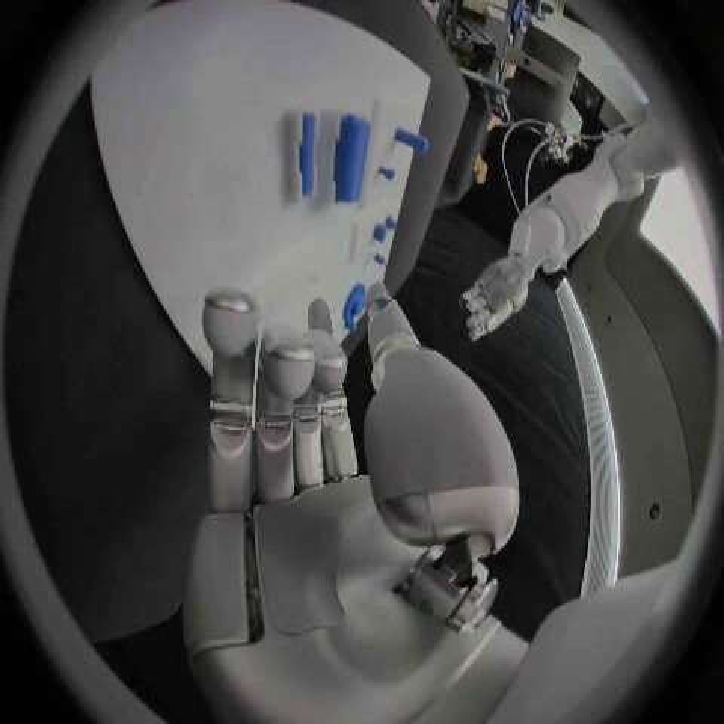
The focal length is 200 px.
Let me know the depth of pixel [219, 199]. Use cm. Tell me briefly.
Answer: 9.5 cm.
Please identify which of pixel [272, 319] and pixel [411, 157] is nearest the camera. Tell me briefly.
Answer: Pixel [272, 319] is nearer the lens.
Give the depth of pixel [332, 288] relative to the camera. Use cm. Tell me briefly.
Answer: It's 28.5 cm away.
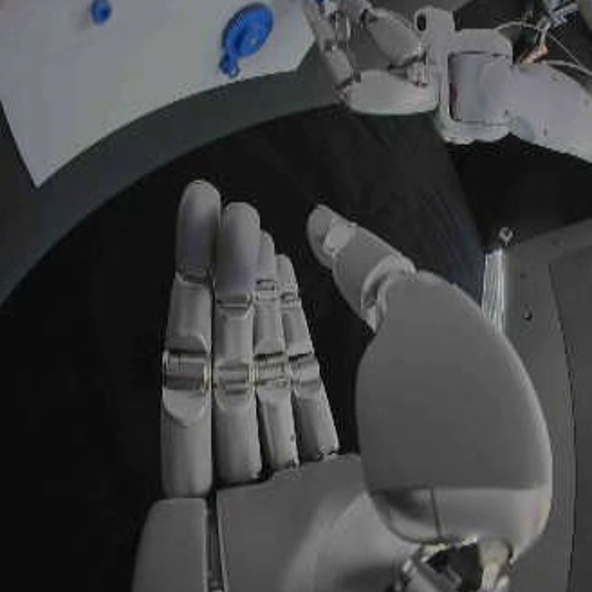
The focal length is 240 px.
Let me know the depth of pixel [311, 159]. Use cm. Tell me briefly.
Answer: 106.2 cm.
Please identify which of pixel [331, 120] and pixel [538, 201] is nearest the camera. Tell me briefly.
Answer: Pixel [331, 120] is nearer the lens.
Give the depth of pixel [529, 309] relative to the camera. Use cm. Tell me briefly.
Answer: It's 143.9 cm away.
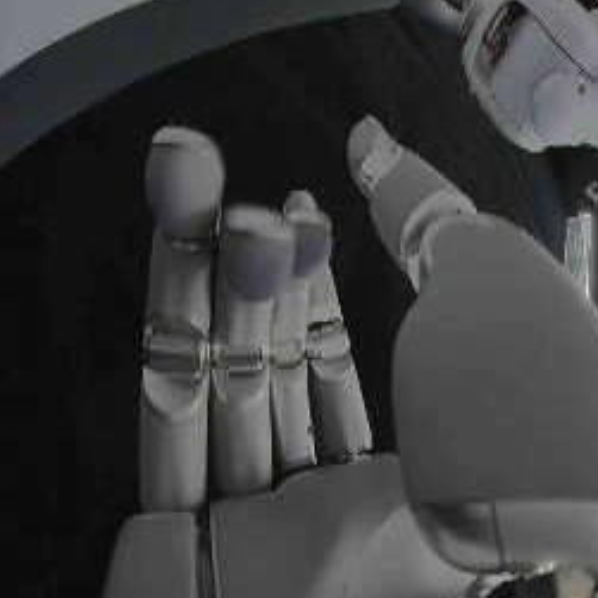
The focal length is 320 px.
Let me know the depth of pixel [522, 184]. Use cm. Tell me briefly.
Answer: 164.7 cm.
Please identify which of pixel [146, 51] and pixel [418, 106] is nearest the camera. Tell me briefly.
Answer: Pixel [146, 51] is nearer the lens.
Give the depth of pixel [468, 108] relative to the camera. Use cm. Tell me briefly.
Answer: It's 133.6 cm away.
